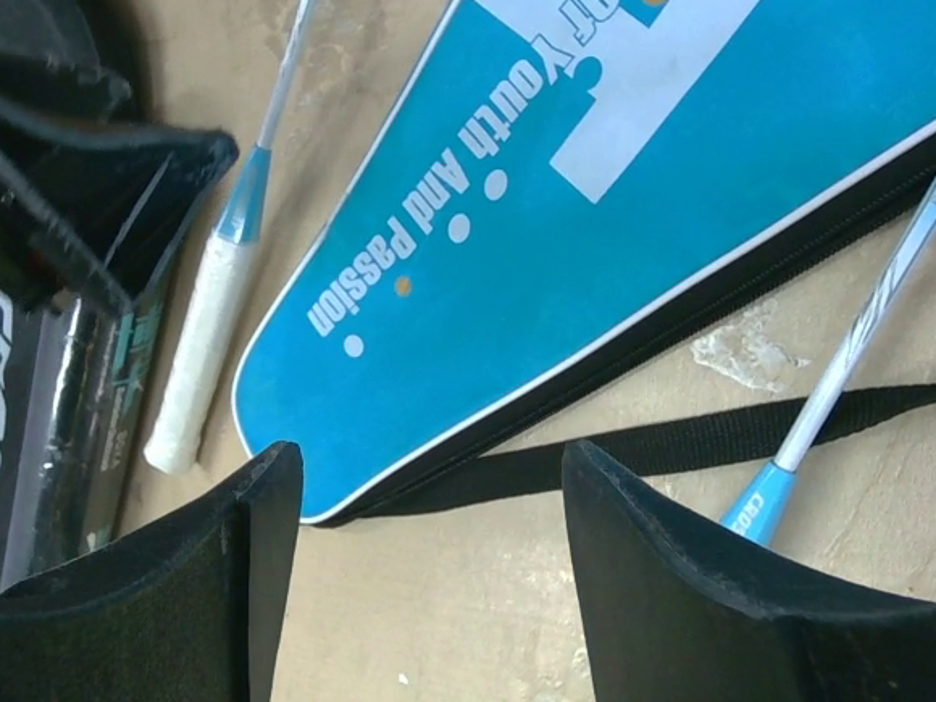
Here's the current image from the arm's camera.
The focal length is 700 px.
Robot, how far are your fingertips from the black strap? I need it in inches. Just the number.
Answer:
5.4
